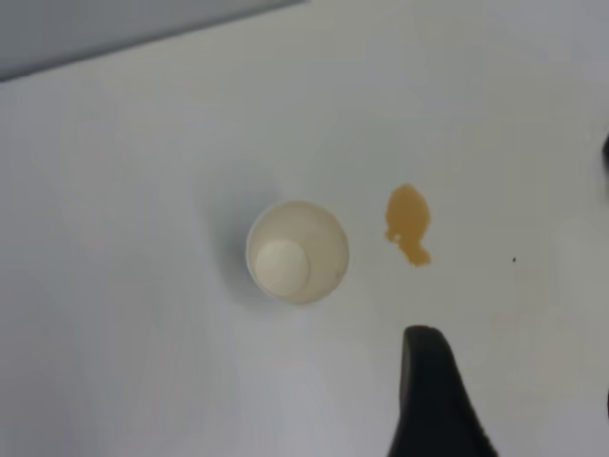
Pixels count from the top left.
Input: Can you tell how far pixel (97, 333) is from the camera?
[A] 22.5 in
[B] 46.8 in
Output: A
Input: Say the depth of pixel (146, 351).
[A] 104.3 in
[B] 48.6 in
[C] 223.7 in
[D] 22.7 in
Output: D
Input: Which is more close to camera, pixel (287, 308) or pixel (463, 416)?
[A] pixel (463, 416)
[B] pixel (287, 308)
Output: A
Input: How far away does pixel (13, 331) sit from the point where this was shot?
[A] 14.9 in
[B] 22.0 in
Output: B
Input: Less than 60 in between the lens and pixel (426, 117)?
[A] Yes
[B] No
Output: A
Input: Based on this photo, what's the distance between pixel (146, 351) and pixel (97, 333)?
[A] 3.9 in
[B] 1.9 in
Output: B
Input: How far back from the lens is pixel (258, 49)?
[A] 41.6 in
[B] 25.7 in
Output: B
